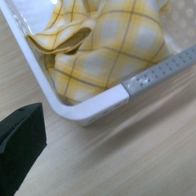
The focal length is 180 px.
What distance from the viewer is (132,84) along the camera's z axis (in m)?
0.116

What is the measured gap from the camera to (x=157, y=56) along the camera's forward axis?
0.440ft

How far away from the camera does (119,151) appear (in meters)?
0.172

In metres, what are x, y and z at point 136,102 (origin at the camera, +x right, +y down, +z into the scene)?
(0.042, 0.005, 0.191)

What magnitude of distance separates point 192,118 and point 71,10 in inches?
7.17

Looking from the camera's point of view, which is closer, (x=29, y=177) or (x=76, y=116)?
(x=76, y=116)

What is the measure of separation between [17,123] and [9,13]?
110 mm

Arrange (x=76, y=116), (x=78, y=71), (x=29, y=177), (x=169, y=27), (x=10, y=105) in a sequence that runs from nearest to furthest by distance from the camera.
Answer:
(x=76, y=116) < (x=78, y=71) < (x=29, y=177) < (x=10, y=105) < (x=169, y=27)

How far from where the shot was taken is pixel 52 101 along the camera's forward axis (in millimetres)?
112

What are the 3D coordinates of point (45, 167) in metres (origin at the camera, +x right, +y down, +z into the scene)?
(-0.049, 0.065, 0.167)

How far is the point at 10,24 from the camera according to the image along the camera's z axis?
5.43 inches

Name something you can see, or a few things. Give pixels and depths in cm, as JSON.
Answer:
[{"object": "white perforated plastic basket", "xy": [97, 110], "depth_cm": 10.9}]

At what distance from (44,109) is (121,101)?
0.104 meters

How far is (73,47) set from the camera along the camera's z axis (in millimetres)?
164

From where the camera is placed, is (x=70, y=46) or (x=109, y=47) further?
(x=70, y=46)

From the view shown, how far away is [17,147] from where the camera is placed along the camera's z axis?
7.0 cm

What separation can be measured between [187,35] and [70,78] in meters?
0.149

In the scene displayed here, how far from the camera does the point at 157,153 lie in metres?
0.170
